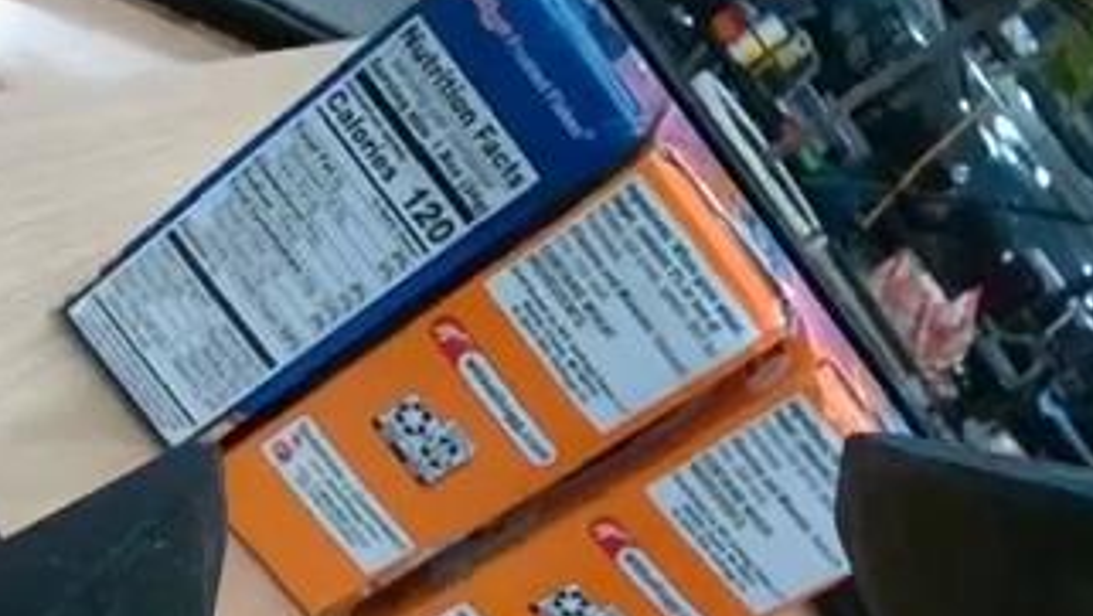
The blue cereal box at (481,114) has a depth from the camera of 18 centimeters.
Measured across, the blue cereal box at (481,114) comes to 4 centimeters.
The scene depth at the orange box at (628,308) is 19 centimeters.
Edge to edge, the orange box at (628,308) spans 4 centimeters.
